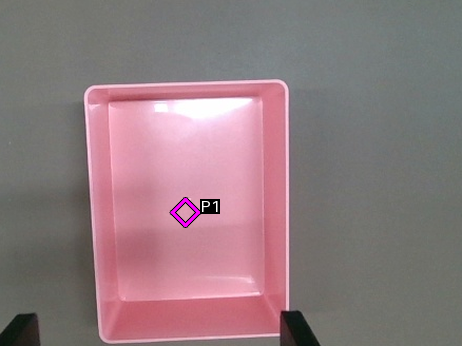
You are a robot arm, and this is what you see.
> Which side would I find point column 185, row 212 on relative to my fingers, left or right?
Right, as far as I can tell.
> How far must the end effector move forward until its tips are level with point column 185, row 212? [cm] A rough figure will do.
Something like 43 cm.
